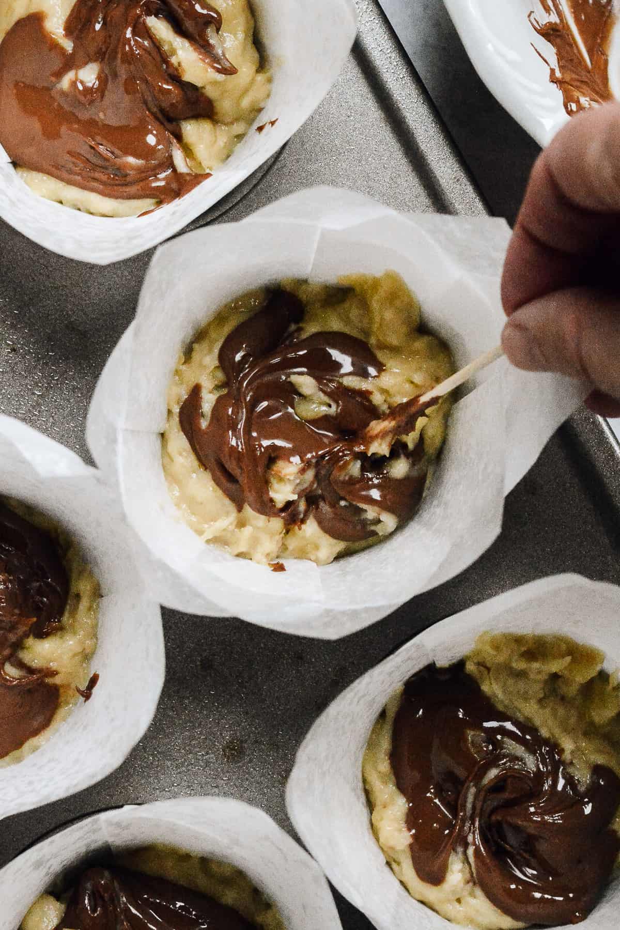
[INFO] the pale yellow batter at 393,386 camera range: 26.5 cm
[INFO] the batter in paper cup at 302,419 z distance from camera: 26.7 cm
[INFO] camera range to the white paper liner at 470,437: 26.2 cm
